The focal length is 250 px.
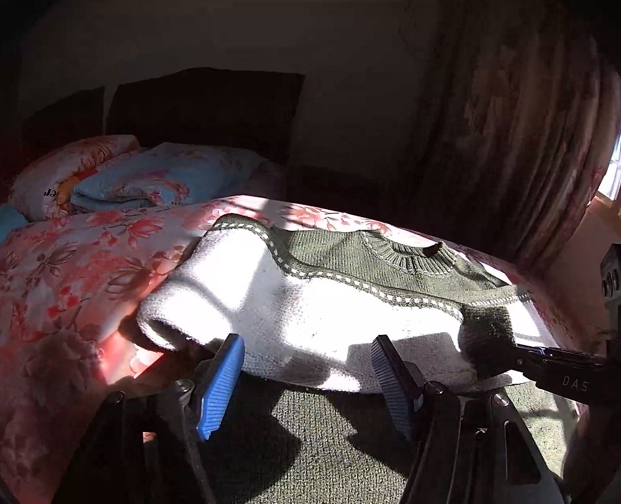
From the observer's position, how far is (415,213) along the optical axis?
1259 mm

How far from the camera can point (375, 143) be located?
4.818 ft

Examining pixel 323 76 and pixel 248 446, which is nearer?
pixel 248 446

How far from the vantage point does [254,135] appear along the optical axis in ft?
4.634

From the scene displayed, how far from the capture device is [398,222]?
4.686ft

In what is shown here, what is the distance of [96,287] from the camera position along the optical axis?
16.7cm

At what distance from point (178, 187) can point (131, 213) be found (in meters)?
0.362

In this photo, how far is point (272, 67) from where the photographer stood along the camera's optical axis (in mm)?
1240

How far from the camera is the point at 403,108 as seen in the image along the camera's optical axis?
4.313 feet

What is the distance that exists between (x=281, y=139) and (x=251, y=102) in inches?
12.99

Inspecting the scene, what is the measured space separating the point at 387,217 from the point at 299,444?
1425 millimetres

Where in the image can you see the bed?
(62, 282)

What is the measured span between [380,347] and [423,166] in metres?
1.368

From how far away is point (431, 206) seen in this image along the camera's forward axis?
110.6 centimetres

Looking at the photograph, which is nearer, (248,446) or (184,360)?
(248,446)

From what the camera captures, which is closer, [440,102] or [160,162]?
[160,162]

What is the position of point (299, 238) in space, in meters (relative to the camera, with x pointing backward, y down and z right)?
(-0.287, -0.016, -0.012)

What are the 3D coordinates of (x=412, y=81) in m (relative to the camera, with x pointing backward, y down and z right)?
(-1.203, -1.123, 0.655)

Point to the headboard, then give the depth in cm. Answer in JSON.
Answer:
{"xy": [205, 111], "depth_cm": 131.3}
